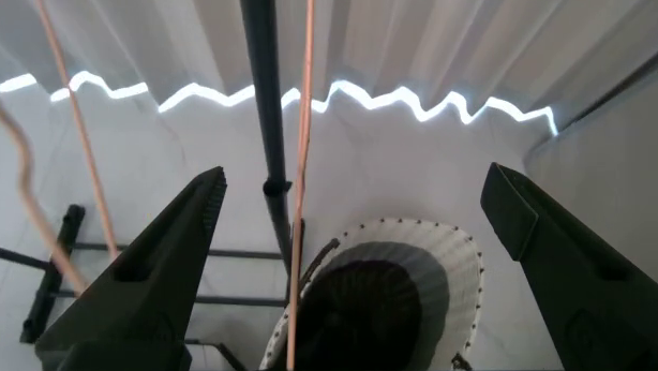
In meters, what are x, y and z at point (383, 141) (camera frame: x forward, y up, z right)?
(1.292, 0.166, 0.203)

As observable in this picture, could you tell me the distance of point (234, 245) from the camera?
111.5 cm

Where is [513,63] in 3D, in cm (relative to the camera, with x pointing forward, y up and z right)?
(109.9, 39.2, 59.5)

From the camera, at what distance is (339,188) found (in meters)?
1.22

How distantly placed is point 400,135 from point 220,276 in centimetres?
80.1

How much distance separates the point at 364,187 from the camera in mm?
1225

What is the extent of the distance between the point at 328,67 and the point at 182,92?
0.55 metres

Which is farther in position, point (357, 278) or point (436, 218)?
point (436, 218)

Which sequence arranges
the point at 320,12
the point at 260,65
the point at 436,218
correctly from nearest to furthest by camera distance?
the point at 260,65
the point at 320,12
the point at 436,218

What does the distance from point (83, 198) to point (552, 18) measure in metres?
1.52

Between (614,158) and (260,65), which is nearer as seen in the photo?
(260,65)

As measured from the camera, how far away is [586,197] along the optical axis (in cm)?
109.0

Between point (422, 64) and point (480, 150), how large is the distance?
0.41 meters

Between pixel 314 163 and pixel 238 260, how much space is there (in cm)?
41.8

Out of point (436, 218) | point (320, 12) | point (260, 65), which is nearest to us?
point (260, 65)

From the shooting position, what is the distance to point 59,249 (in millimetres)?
1034

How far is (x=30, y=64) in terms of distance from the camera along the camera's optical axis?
3.557ft

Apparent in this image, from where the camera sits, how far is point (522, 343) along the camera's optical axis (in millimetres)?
1062

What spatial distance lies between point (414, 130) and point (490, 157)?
0.31 m

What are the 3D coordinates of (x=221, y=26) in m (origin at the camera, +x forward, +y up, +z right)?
(0.961, 0.446, -0.301)

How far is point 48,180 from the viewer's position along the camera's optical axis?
113.3cm

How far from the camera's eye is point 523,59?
1.10 metres

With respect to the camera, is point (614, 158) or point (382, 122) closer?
point (614, 158)
